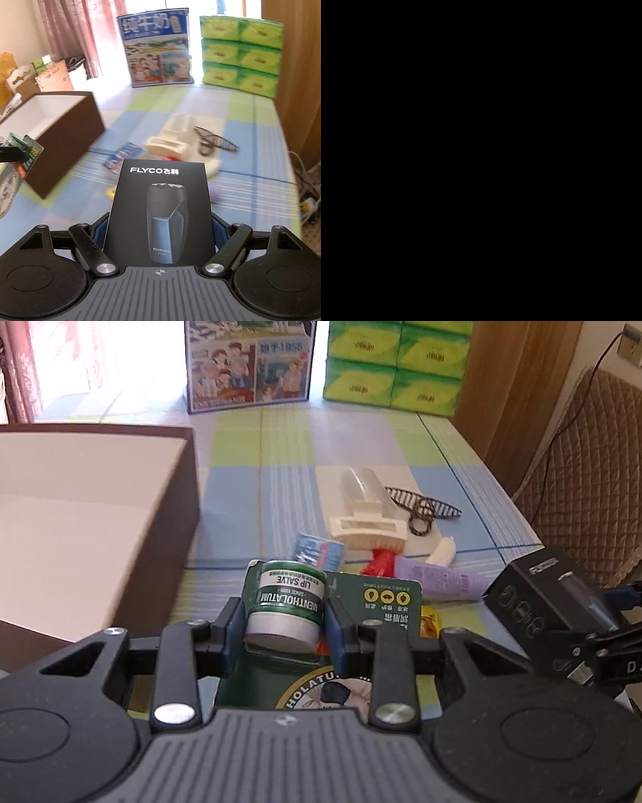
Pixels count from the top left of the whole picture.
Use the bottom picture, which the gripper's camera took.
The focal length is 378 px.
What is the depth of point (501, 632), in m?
0.337
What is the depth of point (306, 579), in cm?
13.5
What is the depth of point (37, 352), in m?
1.228
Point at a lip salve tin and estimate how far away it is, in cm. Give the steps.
Pixel: (286, 604)
Edge pixels: (280, 652), (294, 561)
Size in the image = √((294 - 280)² + (652 - 561)²) = 92 px
True size ≈ 3.3 cm
Depth = focal length × true size / size in the image = 378 × 3.3 / 92 = 13.6 cm
